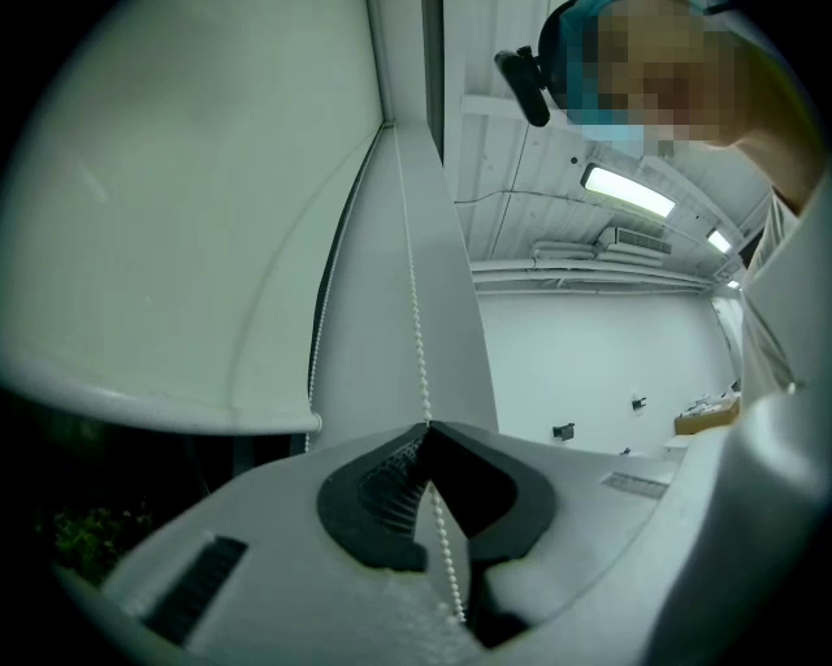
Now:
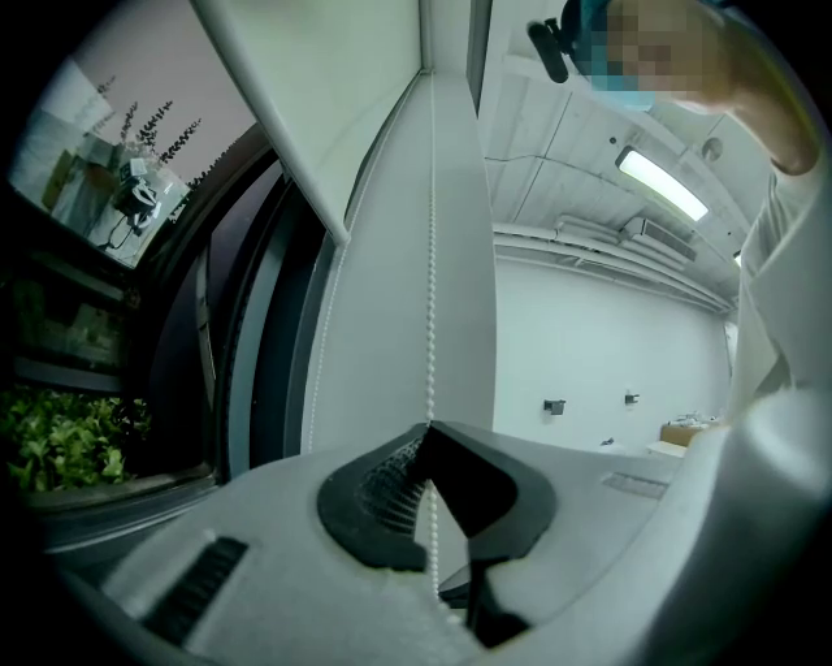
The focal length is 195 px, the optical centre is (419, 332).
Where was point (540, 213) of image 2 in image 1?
[514, 244]
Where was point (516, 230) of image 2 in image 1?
[495, 266]
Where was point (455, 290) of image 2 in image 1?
[450, 399]
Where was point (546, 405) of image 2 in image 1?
[556, 431]
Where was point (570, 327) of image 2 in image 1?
[563, 348]
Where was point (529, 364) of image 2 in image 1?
[531, 394]
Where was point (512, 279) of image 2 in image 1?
[498, 312]
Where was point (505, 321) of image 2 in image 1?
[498, 356]
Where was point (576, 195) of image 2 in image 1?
[546, 221]
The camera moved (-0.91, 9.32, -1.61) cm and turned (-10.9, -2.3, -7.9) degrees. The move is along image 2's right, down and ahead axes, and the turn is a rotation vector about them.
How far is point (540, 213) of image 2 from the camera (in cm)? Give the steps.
In image 1: (514, 244)
Lens distortion: too large to triangulate
Estimated depth ≈ 153.3 cm
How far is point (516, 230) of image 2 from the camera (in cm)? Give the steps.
In image 1: (495, 266)
Lens distortion: too large to triangulate
Estimated depth ≈ 140.5 cm
